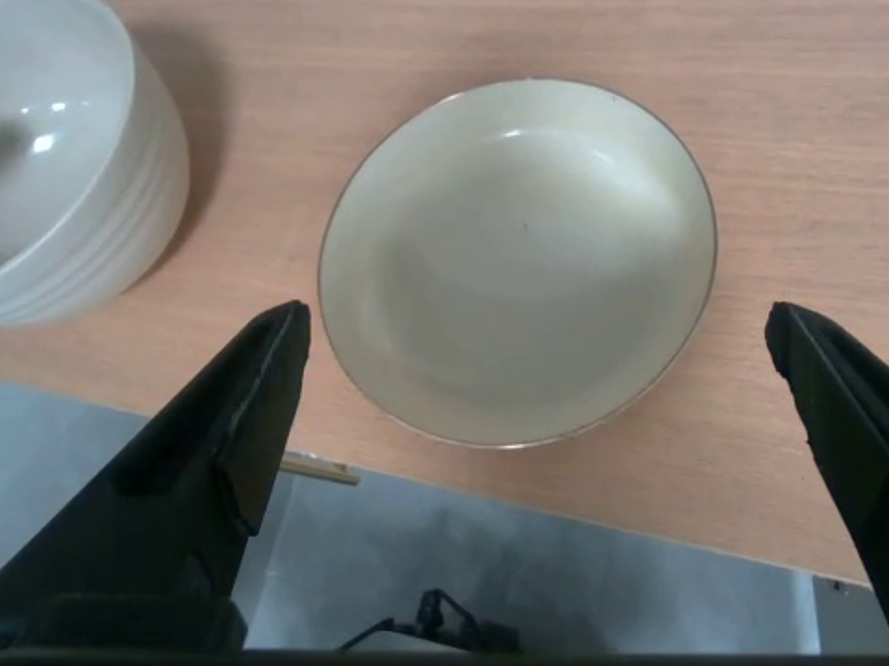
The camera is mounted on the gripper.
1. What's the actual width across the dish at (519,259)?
14.7 centimeters
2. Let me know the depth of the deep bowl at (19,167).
28.6 centimeters
